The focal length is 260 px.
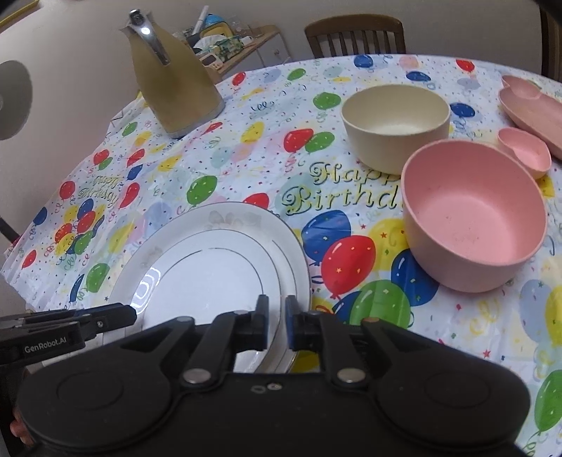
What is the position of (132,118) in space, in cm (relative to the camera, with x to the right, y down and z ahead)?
(-37.3, -31.6, 55.7)

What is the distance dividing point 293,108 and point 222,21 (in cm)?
86.9

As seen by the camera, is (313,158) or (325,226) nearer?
(325,226)

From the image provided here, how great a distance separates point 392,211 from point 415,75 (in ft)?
1.060

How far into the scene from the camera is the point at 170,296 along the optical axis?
206 millimetres

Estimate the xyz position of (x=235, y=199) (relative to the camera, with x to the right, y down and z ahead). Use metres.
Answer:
(-0.045, -0.045, 0.292)

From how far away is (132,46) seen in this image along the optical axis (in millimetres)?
337

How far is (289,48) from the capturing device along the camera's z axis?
3.317ft

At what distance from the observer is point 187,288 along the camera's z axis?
20.4cm

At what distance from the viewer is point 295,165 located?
0.938ft

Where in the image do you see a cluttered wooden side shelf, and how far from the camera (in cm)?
[228,42], 71.5 cm

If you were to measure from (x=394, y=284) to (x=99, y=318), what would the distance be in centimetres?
22.7

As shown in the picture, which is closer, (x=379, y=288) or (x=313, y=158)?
(x=379, y=288)

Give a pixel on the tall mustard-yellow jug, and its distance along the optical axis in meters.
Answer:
(176, 88), 0.403 meters

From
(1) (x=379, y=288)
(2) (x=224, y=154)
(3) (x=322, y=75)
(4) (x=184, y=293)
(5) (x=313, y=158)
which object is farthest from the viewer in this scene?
(3) (x=322, y=75)

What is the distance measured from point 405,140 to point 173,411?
224 mm

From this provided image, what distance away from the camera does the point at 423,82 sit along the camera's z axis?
319mm

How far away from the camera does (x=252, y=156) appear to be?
33.2cm

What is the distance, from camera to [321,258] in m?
0.212

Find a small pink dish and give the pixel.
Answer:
[523, 151]
